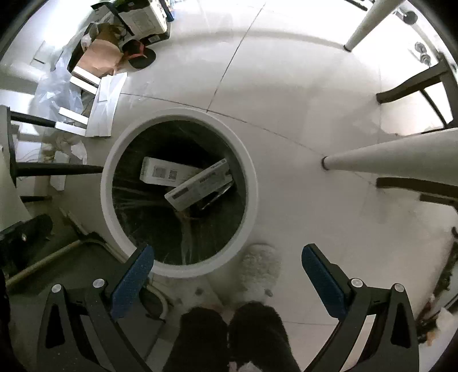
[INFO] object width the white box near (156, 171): 0.04 m
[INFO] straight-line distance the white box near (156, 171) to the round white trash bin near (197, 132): 0.10 m
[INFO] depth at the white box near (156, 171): 0.28 m
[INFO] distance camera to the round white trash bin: 0.25 m
